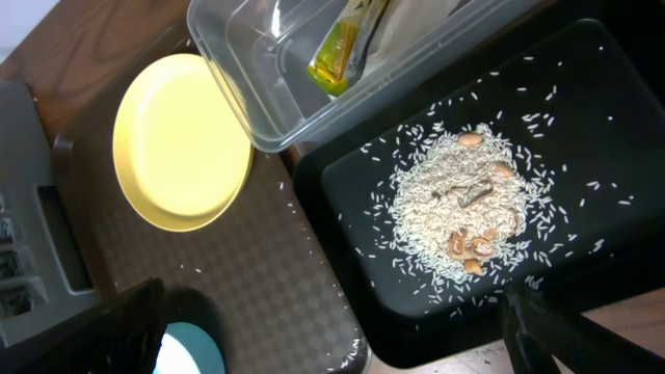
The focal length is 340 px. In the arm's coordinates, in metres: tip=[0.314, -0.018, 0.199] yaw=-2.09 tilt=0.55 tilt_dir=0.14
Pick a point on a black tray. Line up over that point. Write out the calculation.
Black tray: pixel (414, 337)
Where the gripper would land: (415, 226)
Gap right in the image ≈ 0.001 m
Gap up in the image ≈ -0.094 m
Image right, in the arm's axes = (cos(yaw), sin(yaw)) = (cos(-2.09), sin(-2.09)) = (-0.496, -0.868)
Image up, in the arm's axes = (-sin(yaw), cos(yaw)) = (0.868, -0.496)
Move = gap right · image right + gap up · image up = 0.001 · (-0.496, -0.868) + (-0.094) · (0.868, -0.496) = (-0.082, 0.046) m
Goal = tip + move = (0.314, -0.018) + (-0.082, 0.046) = (0.232, 0.028) m
Length of the move = √((-0.082)² + 0.046²) = 0.094 m
Lined up to begin with (within 0.02 m)? 0.094 ≥ 0.02, so no
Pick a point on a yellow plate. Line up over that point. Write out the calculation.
Yellow plate: pixel (183, 149)
Where the gripper would land: (415, 226)
Gap right in the image ≈ -0.249 m
Gap up in the image ≈ 0.073 m
Image right, in the arm's axes = (cos(yaw), sin(yaw)) = (cos(-2.09), sin(-2.09)) = (-0.496, -0.868)
Image up, in the arm's axes = (-sin(yaw), cos(yaw)) = (0.868, -0.496)
Move = gap right · image right + gap up · image up = -0.249 · (-0.496, -0.868) + 0.073 · (0.868, -0.496) = (0.187, 0.180) m
Goal = tip + move = (0.314, -0.018) + (0.187, 0.180) = (0.501, 0.162) m
Length of the move = √(0.187² + 0.180²) = 0.260 m
Lined up to begin with (within 0.02 m)? 0.260 ≥ 0.02, so no
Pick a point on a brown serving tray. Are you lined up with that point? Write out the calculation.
Brown serving tray: pixel (262, 296)
Where the gripper would land: (415, 226)
Gap right in the image ≈ -0.151 m
Gap up in the image ≈ -0.079 m
Image right, in the arm's axes = (cos(yaw), sin(yaw)) = (cos(-2.09), sin(-2.09)) = (-0.496, -0.868)
Image up, in the arm's axes = (-sin(yaw), cos(yaw)) = (0.868, -0.496)
Move = gap right · image right + gap up · image up = -0.151 · (-0.496, -0.868) + (-0.079) · (0.868, -0.496) = (0.006, 0.170) m
Goal = tip + move = (0.314, -0.018) + (0.006, 0.170) = (0.320, 0.152) m
Length of the move = √(0.006² + 0.170²) = 0.170 m
Lined up (within 0.02 m)? 0.170 ≥ 0.02, so no
